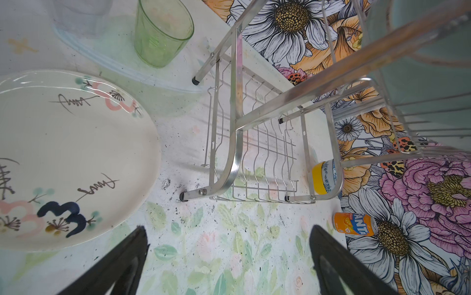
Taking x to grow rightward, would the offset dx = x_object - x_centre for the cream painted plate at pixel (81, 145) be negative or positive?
negative

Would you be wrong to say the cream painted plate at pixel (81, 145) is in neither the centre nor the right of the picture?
no

